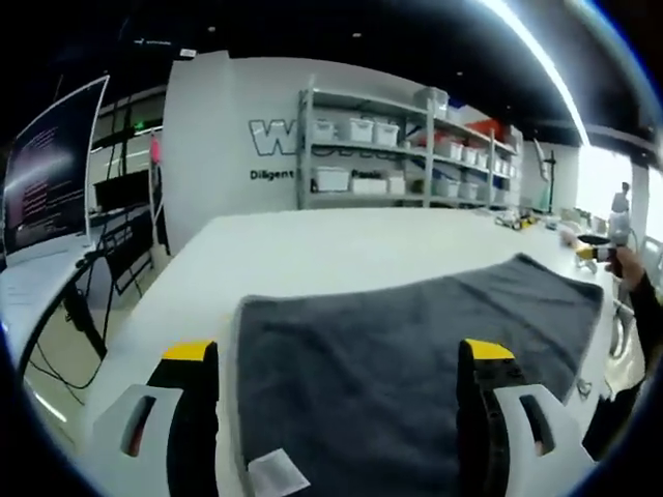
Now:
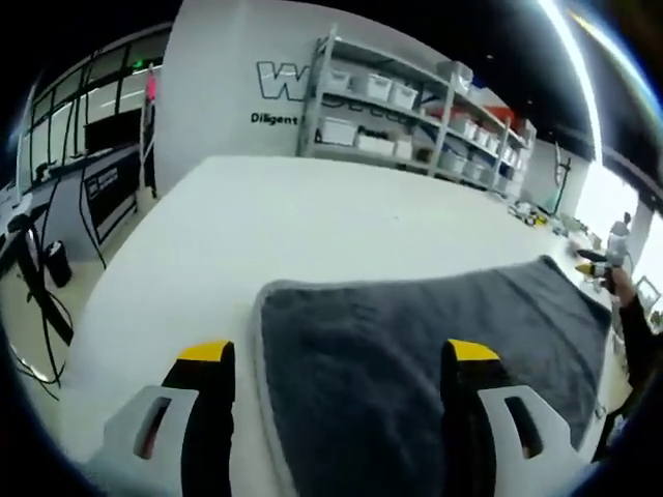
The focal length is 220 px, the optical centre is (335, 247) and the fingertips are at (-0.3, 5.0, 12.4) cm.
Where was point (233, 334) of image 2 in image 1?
[219, 340]
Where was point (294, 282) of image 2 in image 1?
[267, 296]
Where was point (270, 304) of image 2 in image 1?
[250, 313]
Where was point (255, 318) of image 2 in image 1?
[235, 327]
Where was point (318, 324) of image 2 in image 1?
[287, 330]
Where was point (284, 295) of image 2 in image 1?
[260, 307]
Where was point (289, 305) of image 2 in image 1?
[263, 313]
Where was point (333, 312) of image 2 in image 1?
[300, 318]
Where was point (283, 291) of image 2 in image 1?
[257, 303]
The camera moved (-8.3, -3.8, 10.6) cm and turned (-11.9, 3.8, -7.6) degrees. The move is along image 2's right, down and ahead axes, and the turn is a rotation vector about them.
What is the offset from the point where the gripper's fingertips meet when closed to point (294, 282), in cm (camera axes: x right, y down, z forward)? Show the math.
Match in image 1: (267, 296)
Lens distortion: too large to triangulate
Estimated depth ≈ 19.9 cm
Right of the camera = (x - centre x) * depth / focal length = (294 - 335) * 19.9 / 220 = -3.7 cm
Down from the camera = (y - centre y) * depth / focal length = (282 - 247) * 19.9 / 220 = 3.2 cm
From the fingertips = (right, down, depth) - fingertips = (-3.7, 3.2, 19.9) - (-0.3, 5.0, 12.4) = (-3.4, -1.8, 7.5) cm
Is that point where the fingertips would close? no
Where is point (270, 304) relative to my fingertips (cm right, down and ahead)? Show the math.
Match in image 1: (250, 313)
Lens distortion: small
Corrected for the turn = (250, 313) rotated by (11.9, -3.8, 7.6) degrees = (231, 254)
Shift in y = 254 - 304 = -50 px
Pixels from centre = 254 - 247 = 7 px
Depth = (focal length * move down - pixels from centre * move ahead) / shift = (220 * (-3.8) - 7 * 10.6) / (-50) = (-836 - 74.2) / (-50) = -910.2 / (-50) = 18.2 cm
Right of the camera ≈ -5.6 cm
Down from the camera ≈ 5.0 cm
From the fingertips = (right, down, depth) - fingertips = (-5.6, 5.0, 18.2) - (-0.3, 5.0, 12.4) = (-5.3, 0.0, 5.8) cm
Is that point where the fingertips would close? no
